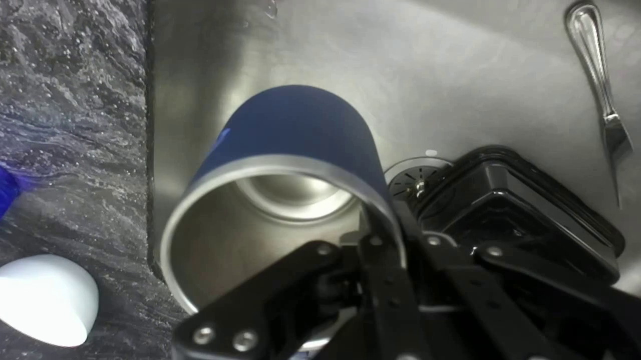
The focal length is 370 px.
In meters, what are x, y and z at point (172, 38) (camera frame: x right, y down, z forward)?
(-0.145, -0.140, 0.361)

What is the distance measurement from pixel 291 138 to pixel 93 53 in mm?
188

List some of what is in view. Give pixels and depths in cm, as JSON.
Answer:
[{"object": "glossy black container", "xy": [516, 215], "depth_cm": 37.4}, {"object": "steel sink", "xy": [481, 85], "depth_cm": 34.6}, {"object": "dark veined counter", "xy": [85, 150], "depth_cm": 29.7}, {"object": "drain", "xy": [407, 176], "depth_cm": 42.2}, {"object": "navy-blue cup", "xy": [300, 125], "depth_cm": 14.5}, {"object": "white bowl", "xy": [49, 297], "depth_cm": 37.3}]

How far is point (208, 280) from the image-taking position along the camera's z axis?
0.550 ft

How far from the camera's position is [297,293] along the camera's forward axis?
0.104 metres

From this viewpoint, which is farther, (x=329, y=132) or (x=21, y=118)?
(x=21, y=118)

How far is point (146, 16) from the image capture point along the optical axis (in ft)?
0.741

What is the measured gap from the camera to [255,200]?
0.215 meters

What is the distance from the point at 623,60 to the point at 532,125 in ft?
0.274

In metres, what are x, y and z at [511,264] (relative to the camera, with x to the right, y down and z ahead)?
(0.059, 0.026, 0.114)

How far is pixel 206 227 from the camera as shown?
0.580 ft

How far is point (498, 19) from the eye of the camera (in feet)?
1.023

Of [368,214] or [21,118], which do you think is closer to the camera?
[368,214]

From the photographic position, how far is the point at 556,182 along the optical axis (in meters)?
0.387

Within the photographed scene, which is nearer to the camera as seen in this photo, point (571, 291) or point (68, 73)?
point (571, 291)

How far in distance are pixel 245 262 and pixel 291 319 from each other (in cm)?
9.4

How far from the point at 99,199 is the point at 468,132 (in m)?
0.361

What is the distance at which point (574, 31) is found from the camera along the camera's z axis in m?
0.303
